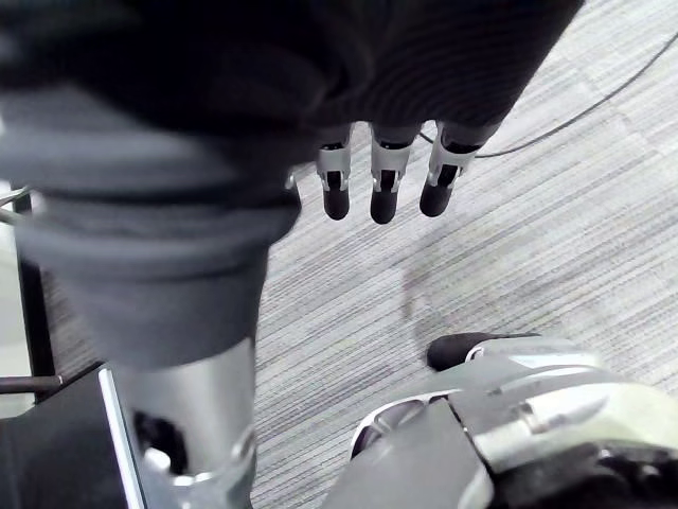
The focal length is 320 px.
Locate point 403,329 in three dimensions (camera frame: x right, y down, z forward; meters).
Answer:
(0.130, 0.113, 0.578)

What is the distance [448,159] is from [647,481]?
0.446 feet

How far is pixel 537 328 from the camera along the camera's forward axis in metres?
0.52

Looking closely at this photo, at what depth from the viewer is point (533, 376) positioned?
0.15 m

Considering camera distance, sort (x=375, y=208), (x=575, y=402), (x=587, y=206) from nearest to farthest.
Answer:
(x=575, y=402), (x=375, y=208), (x=587, y=206)

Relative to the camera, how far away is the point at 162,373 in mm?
65

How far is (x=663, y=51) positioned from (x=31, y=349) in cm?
138.9

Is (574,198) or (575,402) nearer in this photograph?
(575,402)

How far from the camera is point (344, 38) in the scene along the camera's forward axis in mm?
56

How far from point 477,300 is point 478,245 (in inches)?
3.92

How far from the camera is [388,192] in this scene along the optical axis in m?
0.17

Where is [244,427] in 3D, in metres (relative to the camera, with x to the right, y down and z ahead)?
(-0.022, 0.040, 0.080)

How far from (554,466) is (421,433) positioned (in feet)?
0.16

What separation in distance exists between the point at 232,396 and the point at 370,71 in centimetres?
7.8

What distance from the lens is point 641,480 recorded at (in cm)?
9.9

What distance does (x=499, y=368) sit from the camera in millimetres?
174

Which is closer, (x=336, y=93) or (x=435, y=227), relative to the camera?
(x=336, y=93)

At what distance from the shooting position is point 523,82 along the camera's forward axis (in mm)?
79

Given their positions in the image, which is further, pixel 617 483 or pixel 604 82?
pixel 604 82

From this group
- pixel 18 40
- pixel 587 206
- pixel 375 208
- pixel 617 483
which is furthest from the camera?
pixel 587 206

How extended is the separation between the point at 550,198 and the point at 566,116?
0.17 metres

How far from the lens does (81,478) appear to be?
51.6 centimetres

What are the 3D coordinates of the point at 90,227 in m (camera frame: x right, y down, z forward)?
(-0.037, -0.006, 0.050)
